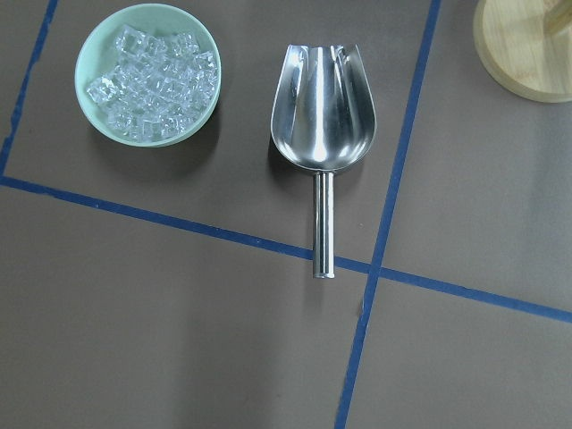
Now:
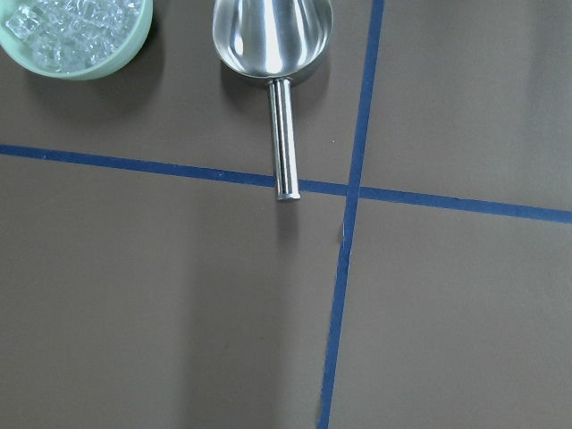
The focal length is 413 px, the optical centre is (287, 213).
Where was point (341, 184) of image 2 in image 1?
[365, 263]
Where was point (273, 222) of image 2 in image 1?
[301, 291]
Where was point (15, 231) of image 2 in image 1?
[59, 272]
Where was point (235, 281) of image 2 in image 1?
[260, 340]
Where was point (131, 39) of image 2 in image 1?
[199, 122]
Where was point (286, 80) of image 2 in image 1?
[331, 173]
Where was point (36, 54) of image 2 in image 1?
[109, 119]
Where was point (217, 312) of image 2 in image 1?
[241, 367]
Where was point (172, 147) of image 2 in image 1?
[216, 211]
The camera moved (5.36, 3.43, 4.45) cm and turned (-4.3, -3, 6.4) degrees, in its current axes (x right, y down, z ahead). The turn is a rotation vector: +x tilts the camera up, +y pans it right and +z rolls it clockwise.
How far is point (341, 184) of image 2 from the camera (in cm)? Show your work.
In image 1: (365, 263)
Lens distortion: small
Without the rotation = (365, 263) rotated by (4.3, 3, -6.4) degrees = (391, 222)
Disparity in x = 391 - 341 = 50 px
Pixels from centre = 391 - 287 = 104 px
Depth = (focal length * move right - pixels from centre * move ahead) / disparity = (413 * 5.36 - 104 * 4.45) / 50 = (2213.68 - 462.8) / 50 = 1750.88 / 50 = 35.0 cm
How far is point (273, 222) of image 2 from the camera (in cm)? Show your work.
In image 1: (301, 291)
Lens distortion: small
Without the rotation = (301, 291) rotated by (4.3, 3, -6.4) degrees = (329, 256)
Disparity in x = 329 - 273 = 56 px
Pixels from centre = 329 - 287 = 42 px
Depth = (focal length * move right - pixels from centre * move ahead) / disparity = (413 * 5.36 - 42 * 4.45) / 56 = (2213.68 - 186.9) / 56 = 2026.78 / 56 = 36.2 cm
